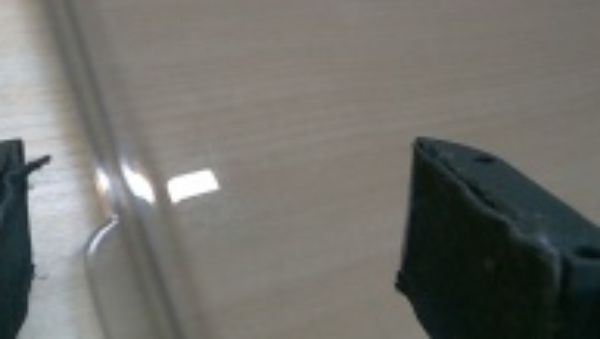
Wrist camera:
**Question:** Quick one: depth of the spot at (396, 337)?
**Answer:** 15.7 centimeters

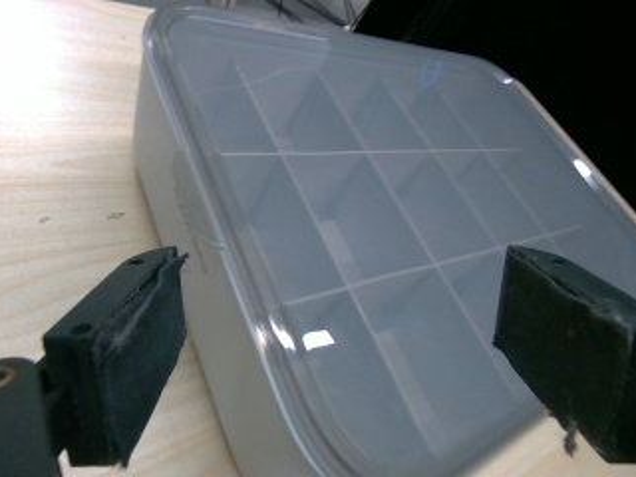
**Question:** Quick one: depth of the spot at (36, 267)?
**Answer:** 19.5 centimeters

